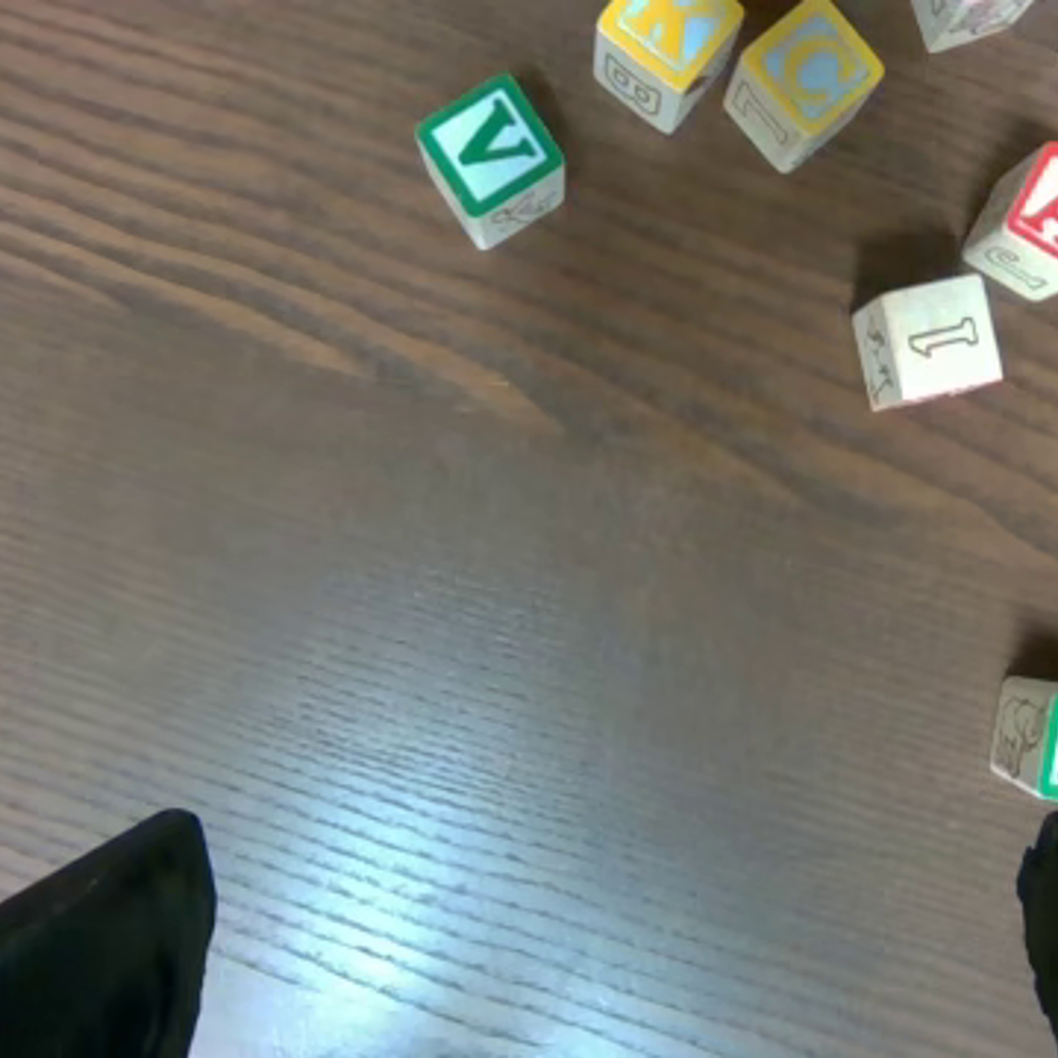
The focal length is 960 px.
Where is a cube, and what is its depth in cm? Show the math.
Location: (656, 89)
Edges: (595, 66), (724, 66)
Size in pixels = 724 - 595 = 129 px
Physical size ~ 3.7 cm
Distance from the camera = focal length * physical size / size in pixels = 960 * 3.7 / 129 = 27.5 cm
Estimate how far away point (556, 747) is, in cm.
28.6
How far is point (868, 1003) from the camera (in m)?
0.292
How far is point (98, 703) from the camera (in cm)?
28.0
